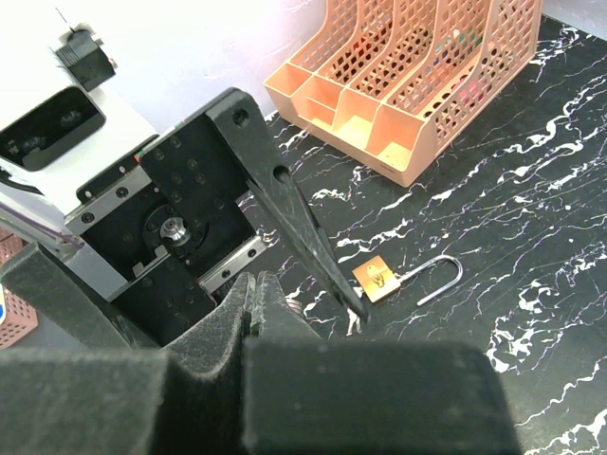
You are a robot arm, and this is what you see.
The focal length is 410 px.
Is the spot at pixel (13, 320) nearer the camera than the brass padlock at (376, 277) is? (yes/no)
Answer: no
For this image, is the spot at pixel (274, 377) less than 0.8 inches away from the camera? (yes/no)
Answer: no
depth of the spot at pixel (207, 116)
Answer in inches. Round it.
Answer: 7 inches
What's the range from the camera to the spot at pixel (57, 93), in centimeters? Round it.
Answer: 15 centimeters
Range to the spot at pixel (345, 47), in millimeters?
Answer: 794 millimeters
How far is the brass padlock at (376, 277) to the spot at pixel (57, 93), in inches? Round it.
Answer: 19 inches
